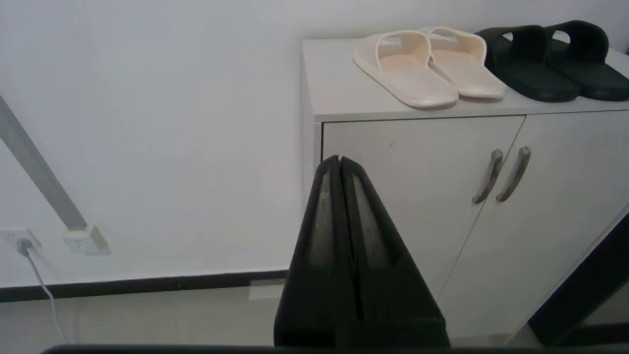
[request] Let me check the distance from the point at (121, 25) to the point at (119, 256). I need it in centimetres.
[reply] Roughly 67.7 cm.
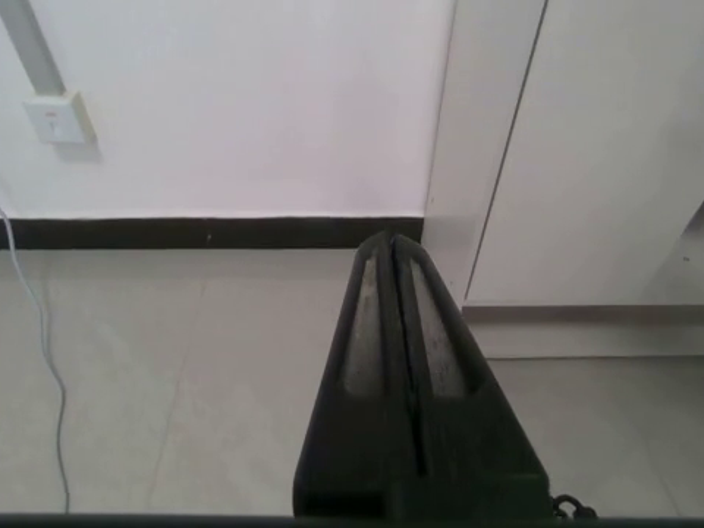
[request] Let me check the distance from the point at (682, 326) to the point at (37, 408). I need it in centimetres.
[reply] Roughly 109.8 cm.
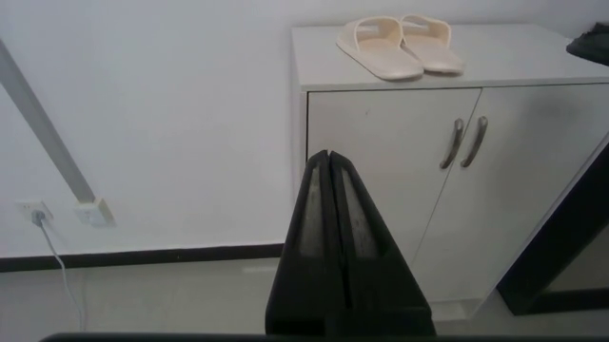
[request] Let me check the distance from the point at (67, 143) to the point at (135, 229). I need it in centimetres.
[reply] Roughly 34.8 cm.
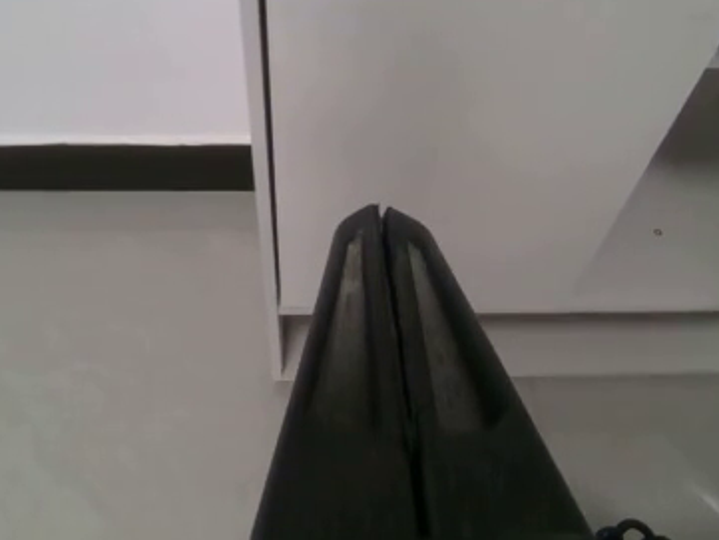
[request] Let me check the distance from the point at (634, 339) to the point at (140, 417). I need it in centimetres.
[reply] Roughly 55.6 cm.
